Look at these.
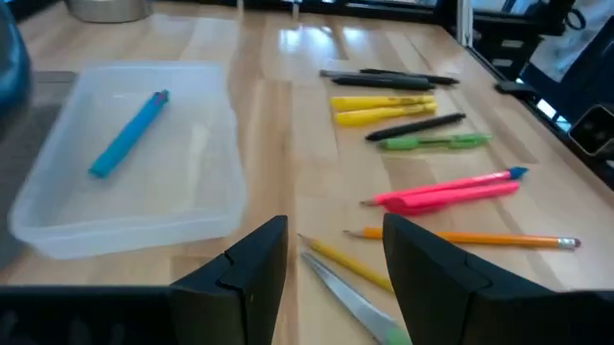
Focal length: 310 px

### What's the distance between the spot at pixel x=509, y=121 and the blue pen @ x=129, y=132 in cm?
42.6 cm.

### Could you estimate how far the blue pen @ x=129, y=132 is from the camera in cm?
27.2 cm.

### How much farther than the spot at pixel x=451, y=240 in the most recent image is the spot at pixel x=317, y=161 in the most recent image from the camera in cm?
5.4 cm.

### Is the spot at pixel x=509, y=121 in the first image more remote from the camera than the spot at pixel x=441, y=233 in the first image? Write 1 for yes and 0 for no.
1

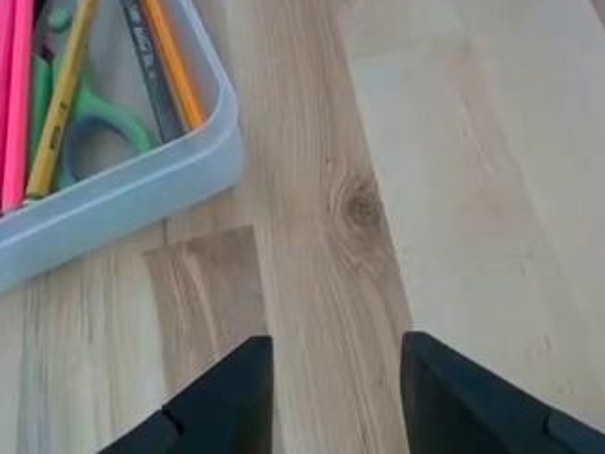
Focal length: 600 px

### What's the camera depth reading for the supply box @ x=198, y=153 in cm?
18.6 cm.

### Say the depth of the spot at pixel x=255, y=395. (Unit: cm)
8.1 cm.

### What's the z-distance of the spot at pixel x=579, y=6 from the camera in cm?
21.9 cm.

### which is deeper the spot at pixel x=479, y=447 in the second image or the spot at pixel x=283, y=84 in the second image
The spot at pixel x=283, y=84 in the second image.

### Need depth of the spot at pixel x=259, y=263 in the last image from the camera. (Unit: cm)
19.9 cm.

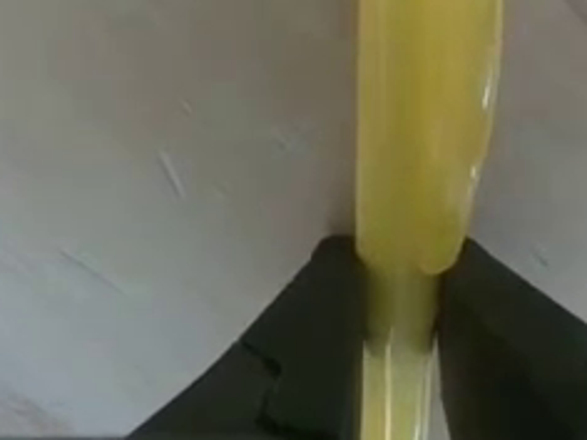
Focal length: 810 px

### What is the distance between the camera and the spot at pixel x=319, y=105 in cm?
8.9 cm.

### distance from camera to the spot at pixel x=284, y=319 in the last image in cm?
8.2 cm.

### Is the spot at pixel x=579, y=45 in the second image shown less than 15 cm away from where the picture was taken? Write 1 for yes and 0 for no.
0

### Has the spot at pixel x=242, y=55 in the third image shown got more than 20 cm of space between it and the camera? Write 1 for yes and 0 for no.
0

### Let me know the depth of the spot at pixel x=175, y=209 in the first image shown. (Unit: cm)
23.2 cm.

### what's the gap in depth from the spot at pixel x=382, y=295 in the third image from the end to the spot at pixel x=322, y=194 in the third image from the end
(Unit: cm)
6.2 cm.

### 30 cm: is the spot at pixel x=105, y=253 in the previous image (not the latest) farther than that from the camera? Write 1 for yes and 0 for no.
0

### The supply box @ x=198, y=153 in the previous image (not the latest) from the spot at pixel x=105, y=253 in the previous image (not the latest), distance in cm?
5.7 cm.

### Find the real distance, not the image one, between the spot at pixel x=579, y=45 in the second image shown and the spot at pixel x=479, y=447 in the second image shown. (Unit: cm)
18.0 cm.

